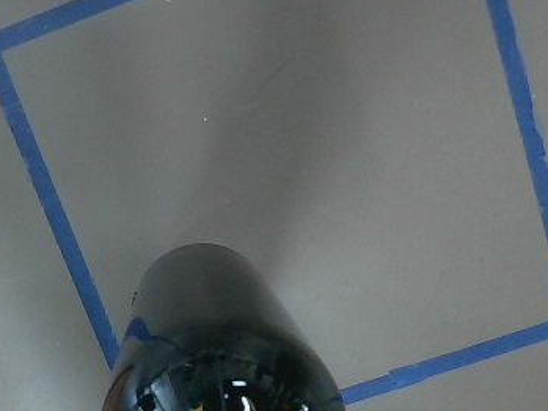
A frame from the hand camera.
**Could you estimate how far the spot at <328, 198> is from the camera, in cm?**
Approx. 38.1 cm.

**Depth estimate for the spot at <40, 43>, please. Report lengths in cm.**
Approx. 35.7 cm.

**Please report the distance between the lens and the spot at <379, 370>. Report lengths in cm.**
Approx. 39.7 cm.

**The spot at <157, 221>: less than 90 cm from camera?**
Yep.

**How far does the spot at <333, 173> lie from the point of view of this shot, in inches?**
Approx. 14.9 in.

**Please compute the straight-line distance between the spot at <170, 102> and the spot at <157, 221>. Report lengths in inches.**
Approx. 2.4 in.

